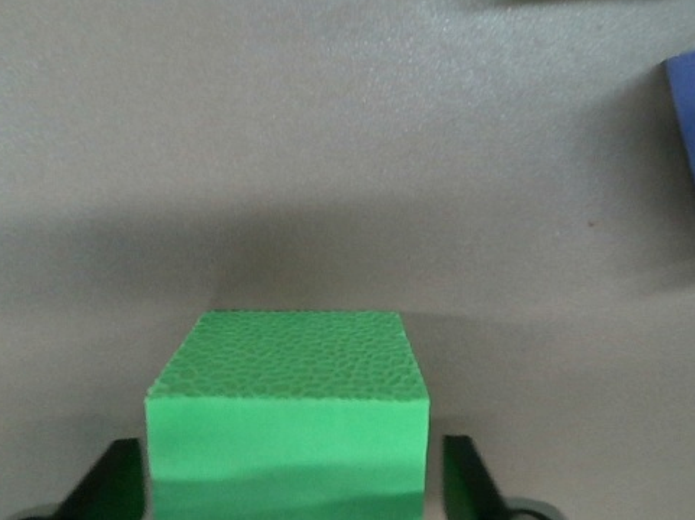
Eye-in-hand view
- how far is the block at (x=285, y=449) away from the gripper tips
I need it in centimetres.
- 5.4 centimetres
